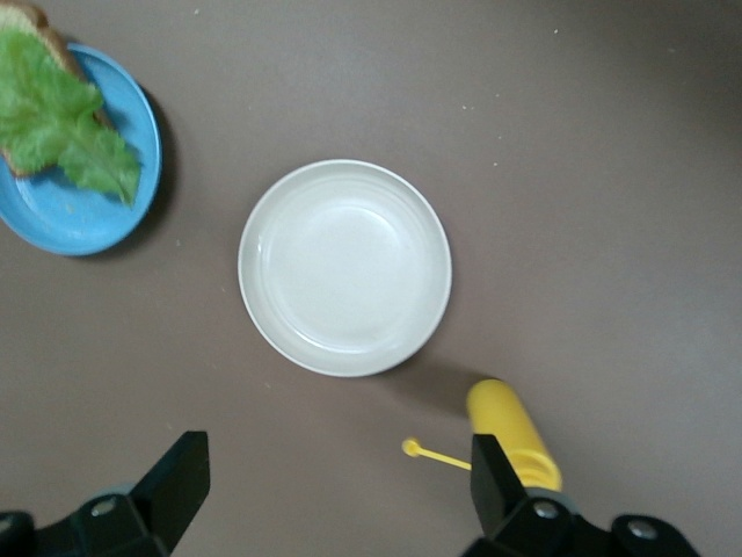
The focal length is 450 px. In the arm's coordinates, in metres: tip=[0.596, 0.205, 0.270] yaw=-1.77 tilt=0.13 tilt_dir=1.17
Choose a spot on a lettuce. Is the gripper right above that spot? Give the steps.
Lettuce: at (50, 127)
Spot straight below the gripper: (397, 318)
Gap right in the picture: about -0.321 m
Gap up in the picture: about 0.183 m
Picture right, in the arm's axes = (cos(yaw), sin(yaw)) = (cos(-1.77), sin(-1.77)) = (-0.198, -0.980)
Picture up, in the arm's axes = (-sin(yaw), cos(yaw)) = (0.980, -0.198)
Move = gap right * picture right + gap up * picture up = -0.321 * (-0.198, -0.980) + 0.183 * (0.980, -0.198) = (0.243, 0.278) m
Goal = tip + move = (0.596, 0.205) + (0.243, 0.278) = (0.839, 0.483) m
Distance to move = sqrt(0.243^2 + 0.278^2) = 0.369 m
Lined up (within 0.02 m)? 0.369 >= 0.02, so no
